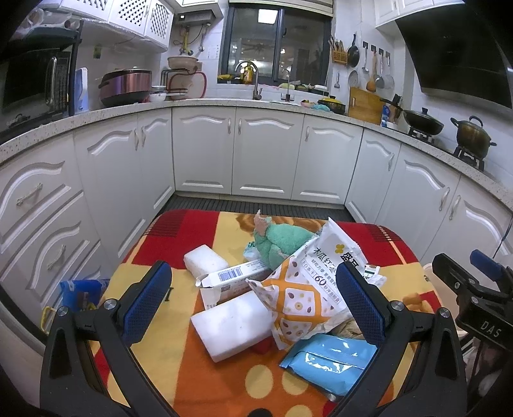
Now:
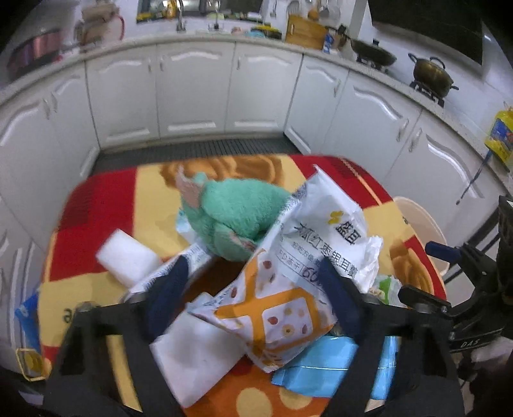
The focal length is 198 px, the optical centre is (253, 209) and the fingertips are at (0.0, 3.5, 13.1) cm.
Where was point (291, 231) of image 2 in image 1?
[312, 252]
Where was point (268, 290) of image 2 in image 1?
[292, 279]
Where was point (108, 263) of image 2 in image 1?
[193, 261]
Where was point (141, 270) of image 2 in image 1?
[216, 269]
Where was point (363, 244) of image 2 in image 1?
[360, 271]
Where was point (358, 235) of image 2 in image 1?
[356, 263]
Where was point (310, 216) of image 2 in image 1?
[323, 245]
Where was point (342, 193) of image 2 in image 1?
[345, 234]
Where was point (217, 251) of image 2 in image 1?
[269, 264]
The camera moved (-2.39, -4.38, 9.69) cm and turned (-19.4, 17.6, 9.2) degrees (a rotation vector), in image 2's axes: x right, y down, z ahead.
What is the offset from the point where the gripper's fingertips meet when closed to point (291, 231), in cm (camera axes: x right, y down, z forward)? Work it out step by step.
In image 1: (312, 252)
Lens distortion: small
With the camera's turn undone = (312, 252) rotated by (19.4, -17.6, -9.2) degrees = (249, 179)
Parallax in y = 179 − 231 = -52 px
Pixels from centre = 179 − 209 = -30 px
Depth = (focal length × move down − pixels from centre × move ahead) ÷ parallax = (198 × (-4.38) − (-30) × 9.69) ÷ (-52) = (-867.24 − (-290.7)) ÷ (-52) = -576.54 ÷ (-52) = 11.1 cm
Right of the camera = (x − centre x) × depth ÷ focal length = (291 − 253) × 11.1 ÷ 198 = 2.1 cm
Down from the camera = (y − centre y) × depth ÷ focal length = (231 − 209) × 11.1 ÷ 198 = 1.2 cm
From the fingertips = (right, down, depth) − fingertips = (2.1, 1.2, 11.1) − (0.0, 3.5, 13.1) = (2.1, -2.3, -2.0) cm
Between the fingers? no
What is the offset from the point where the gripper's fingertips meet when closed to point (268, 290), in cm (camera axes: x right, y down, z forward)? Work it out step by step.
In image 1: (292, 279)
Lens distortion: small
With the camera's turn undone = (292, 279) rotated by (19.4, -17.6, -9.2) degrees = (235, 207)
Parallax in y = 207 − 290 = -83 px
Pixels from centre = 207 − 209 = -2 px
Depth = (focal length × move down − pixels from centre × move ahead) ÷ parallax = (198 × (-4.38) − (-2) × 9.69) ÷ (-83) = (-867.24 − (-19.38)) ÷ (-83) = -847.86 ÷ (-83) = 10.2 cm
Right of the camera ≈ 0.8 cm
Down from the camera ≈ 4.4 cm
From the fingertips = (right, down, depth) − fingertips = (0.8, 4.4, 10.2) − (0.0, 3.5, 13.1) = (0.8, 0.9, -2.9) cm
Between the fingers? maybe
